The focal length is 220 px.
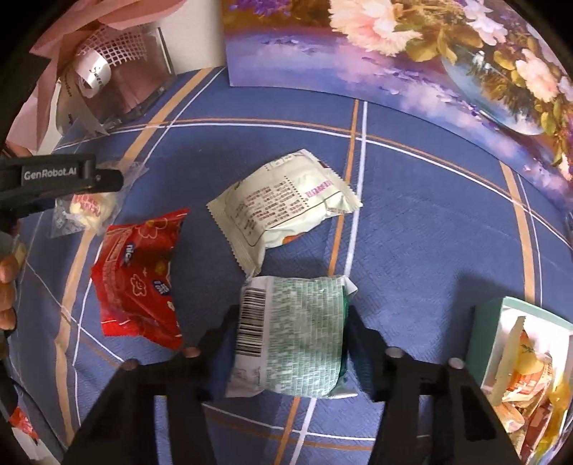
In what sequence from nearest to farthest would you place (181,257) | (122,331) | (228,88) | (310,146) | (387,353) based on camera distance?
(387,353), (122,331), (181,257), (310,146), (228,88)

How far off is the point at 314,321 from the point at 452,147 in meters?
0.229

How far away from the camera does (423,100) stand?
0.524 ft

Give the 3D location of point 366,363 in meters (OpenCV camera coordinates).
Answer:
(0.030, 0.043, 0.073)

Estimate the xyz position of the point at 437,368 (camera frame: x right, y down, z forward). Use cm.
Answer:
(5.7, 4.6, 6.2)

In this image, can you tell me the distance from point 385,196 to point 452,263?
0.236 feet

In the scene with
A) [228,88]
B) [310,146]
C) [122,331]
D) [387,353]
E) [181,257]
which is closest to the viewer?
[387,353]

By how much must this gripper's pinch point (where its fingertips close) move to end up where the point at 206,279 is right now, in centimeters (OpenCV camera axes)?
(-5.4, -1.9, 0.4)

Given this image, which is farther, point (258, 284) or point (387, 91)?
point (387, 91)

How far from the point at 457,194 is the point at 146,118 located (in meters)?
0.363

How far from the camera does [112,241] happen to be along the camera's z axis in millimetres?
95

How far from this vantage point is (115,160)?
0.180 meters

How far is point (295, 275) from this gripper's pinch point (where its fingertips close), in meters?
0.022

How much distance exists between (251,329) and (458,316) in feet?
0.456

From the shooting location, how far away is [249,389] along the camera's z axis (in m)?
0.095

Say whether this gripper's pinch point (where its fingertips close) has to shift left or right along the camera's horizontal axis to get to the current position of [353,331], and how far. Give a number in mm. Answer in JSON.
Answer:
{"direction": "right", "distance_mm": 28}

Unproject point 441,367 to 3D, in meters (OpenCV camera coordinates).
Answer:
(0.060, 0.045, 0.062)

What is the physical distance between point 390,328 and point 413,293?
0.027m

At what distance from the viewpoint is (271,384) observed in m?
0.090

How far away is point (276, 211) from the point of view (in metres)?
0.125

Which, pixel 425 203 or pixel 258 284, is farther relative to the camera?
pixel 425 203

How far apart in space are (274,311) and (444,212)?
151mm

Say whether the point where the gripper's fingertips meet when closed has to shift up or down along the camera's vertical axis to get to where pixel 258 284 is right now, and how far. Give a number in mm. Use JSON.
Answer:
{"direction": "up", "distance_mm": 20}

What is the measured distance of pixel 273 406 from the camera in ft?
0.349

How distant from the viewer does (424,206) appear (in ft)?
0.473

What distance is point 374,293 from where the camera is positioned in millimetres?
126

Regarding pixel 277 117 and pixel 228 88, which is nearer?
pixel 277 117
